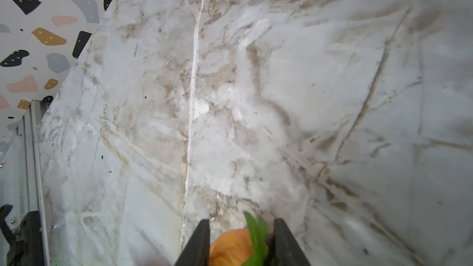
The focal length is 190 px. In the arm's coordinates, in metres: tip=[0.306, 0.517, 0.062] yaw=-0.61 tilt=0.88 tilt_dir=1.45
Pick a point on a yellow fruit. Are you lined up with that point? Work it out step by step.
Yellow fruit: pixel (231, 249)
Spot straight below the gripper: (240, 228)
Offset right in the picture: about -0.001 m
Offset up in the picture: about -0.007 m
Picture right, in the arm's axes = (cos(yaw), sin(yaw)) = (cos(-0.61), sin(-0.61)) = (0.820, -0.573)
Picture up, in the arm's axes = (-sin(yaw), cos(yaw)) = (0.573, 0.820)
Move = offset right * picture right + offset up * picture up = -0.001 * (0.820, -0.573) + (-0.007) * (0.573, 0.820) = (-0.005, -0.005) m
Goal = tip + move = (0.306, 0.517) + (-0.005, -0.005) = (0.301, 0.512) m
Distance to move = sqrt((-0.005)^2 + (-0.005)^2) = 0.007 m
Lined up (within 0.02 m)? 0.007 < 0.02, so yes
